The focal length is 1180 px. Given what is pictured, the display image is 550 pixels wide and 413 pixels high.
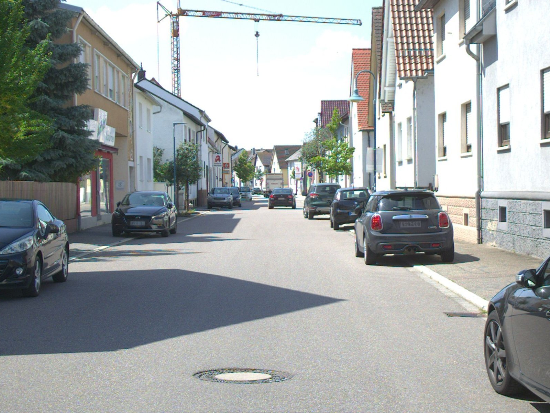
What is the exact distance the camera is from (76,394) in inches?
337

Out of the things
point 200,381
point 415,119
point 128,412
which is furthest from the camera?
point 415,119

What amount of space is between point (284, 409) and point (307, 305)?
7010 millimetres

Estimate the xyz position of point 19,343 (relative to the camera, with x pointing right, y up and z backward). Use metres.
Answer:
(-2.56, -1.36, -11.76)

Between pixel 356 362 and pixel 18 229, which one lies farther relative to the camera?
pixel 18 229

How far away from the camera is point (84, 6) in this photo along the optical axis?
40.3 meters

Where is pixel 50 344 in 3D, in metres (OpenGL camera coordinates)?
(-2.20, -1.34, -11.51)

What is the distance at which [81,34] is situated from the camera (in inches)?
1586

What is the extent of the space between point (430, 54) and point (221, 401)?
32540 millimetres

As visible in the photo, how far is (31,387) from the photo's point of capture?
29.4 ft

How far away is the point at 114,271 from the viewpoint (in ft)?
69.5

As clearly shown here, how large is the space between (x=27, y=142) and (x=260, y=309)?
49.8ft

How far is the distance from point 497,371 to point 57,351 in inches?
174

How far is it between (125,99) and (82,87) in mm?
17193

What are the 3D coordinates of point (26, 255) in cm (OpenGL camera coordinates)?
(-346, -68, -1638)

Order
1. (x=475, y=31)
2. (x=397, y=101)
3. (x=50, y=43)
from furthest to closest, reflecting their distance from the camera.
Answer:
(x=397, y=101), (x=50, y=43), (x=475, y=31)

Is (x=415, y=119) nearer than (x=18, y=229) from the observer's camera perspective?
No

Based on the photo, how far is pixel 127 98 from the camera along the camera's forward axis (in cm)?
5373

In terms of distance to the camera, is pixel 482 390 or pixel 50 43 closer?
pixel 482 390

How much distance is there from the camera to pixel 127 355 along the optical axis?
10637 millimetres

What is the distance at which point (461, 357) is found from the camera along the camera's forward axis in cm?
1066

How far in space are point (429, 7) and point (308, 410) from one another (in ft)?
91.9

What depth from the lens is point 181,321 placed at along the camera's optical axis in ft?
43.3
